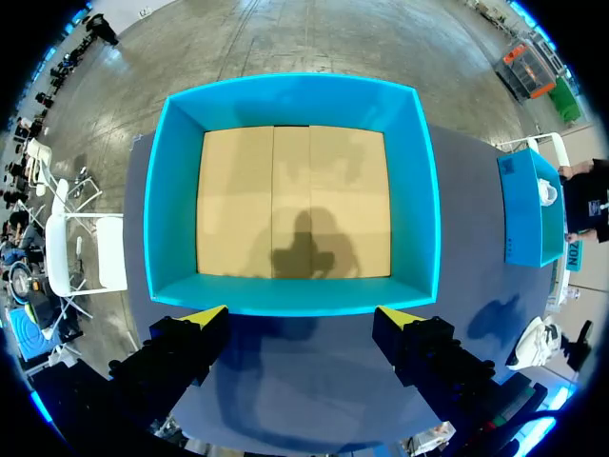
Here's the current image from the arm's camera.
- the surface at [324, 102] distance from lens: 10.4 inches
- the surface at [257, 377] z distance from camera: 13.5 inches
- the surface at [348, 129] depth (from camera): 13.3 inches
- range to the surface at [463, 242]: 13.6 inches
